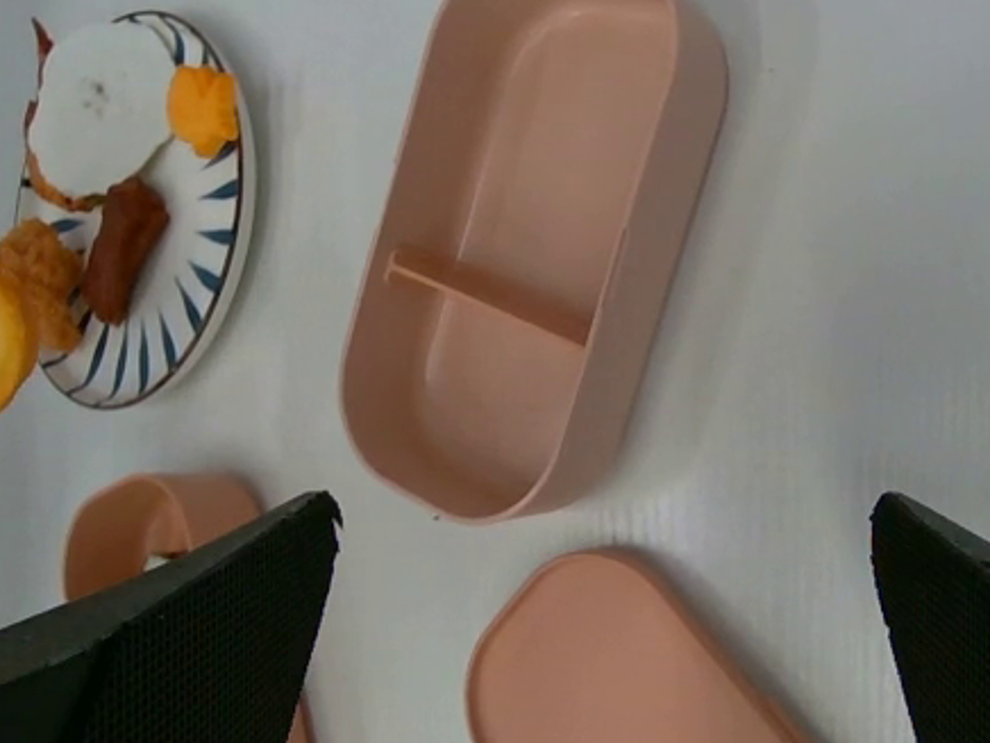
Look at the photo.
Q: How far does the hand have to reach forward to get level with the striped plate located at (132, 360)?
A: 8.6 inches ahead.
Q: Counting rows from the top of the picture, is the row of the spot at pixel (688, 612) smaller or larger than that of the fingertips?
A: The row number is larger for the spot at pixel (688, 612).
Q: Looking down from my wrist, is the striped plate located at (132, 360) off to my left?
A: Yep.
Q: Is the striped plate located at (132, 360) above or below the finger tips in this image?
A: In the image, the striped plate located at (132, 360) is above the finger tips.
